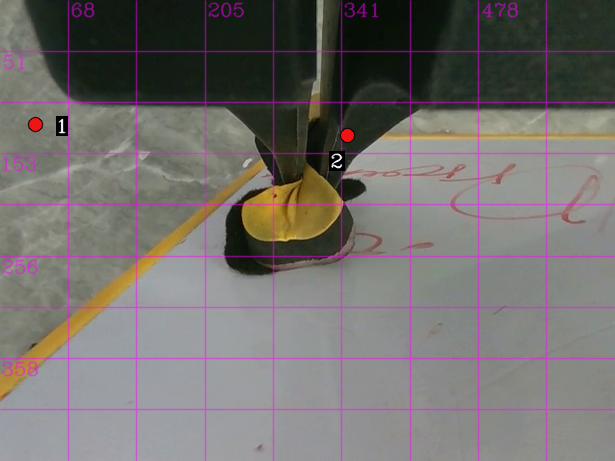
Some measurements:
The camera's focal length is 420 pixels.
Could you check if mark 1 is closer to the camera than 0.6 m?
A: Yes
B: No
A
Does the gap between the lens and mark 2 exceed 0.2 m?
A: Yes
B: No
B
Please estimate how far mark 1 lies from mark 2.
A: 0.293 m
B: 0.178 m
A
